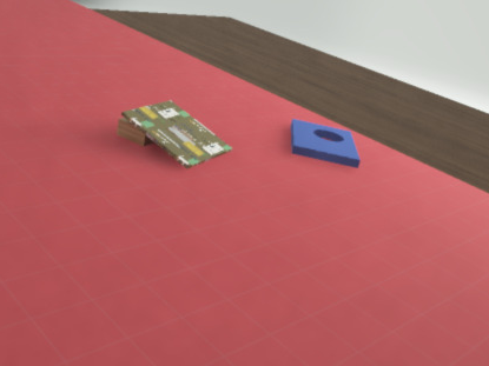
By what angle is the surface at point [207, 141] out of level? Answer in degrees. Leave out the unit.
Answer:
16
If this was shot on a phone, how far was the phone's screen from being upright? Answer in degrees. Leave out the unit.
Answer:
23
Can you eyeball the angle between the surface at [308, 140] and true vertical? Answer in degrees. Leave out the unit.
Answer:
90
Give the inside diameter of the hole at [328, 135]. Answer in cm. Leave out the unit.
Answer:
3.6
